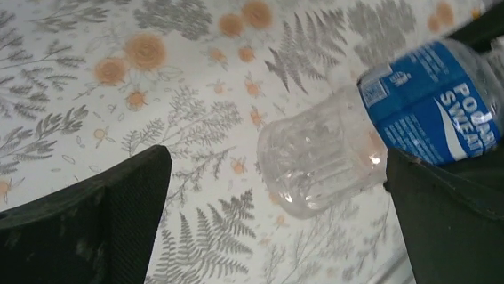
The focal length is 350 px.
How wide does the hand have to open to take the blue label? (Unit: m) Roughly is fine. 0.05 meters or so.
